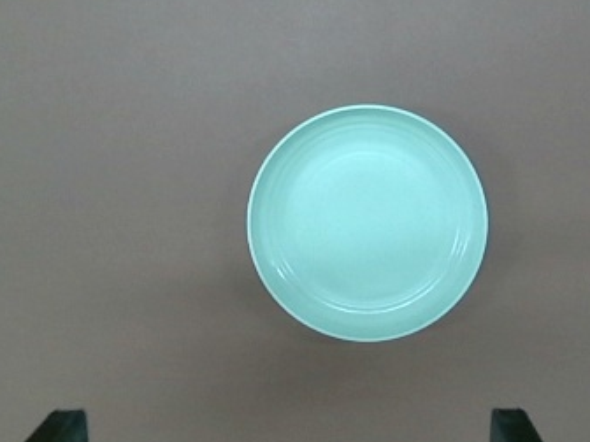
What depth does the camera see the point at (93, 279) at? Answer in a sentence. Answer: The distance from the camera to the point at (93, 279) is 60.8cm.
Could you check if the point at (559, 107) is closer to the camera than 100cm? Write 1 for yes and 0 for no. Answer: 1
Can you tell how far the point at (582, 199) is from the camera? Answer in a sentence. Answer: The point at (582, 199) is at a depth of 56.7cm.
